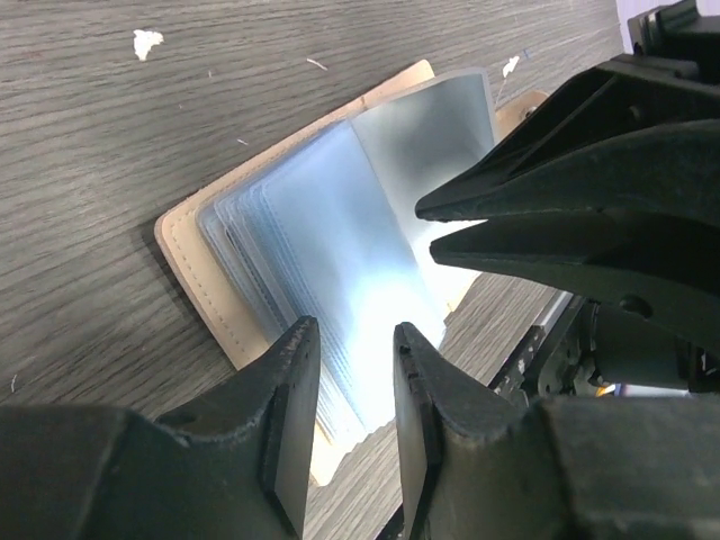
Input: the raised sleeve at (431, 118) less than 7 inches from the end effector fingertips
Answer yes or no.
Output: Yes.
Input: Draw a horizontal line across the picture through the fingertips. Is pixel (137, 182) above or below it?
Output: Above.
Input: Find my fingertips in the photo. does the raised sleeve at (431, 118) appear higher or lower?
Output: Higher.
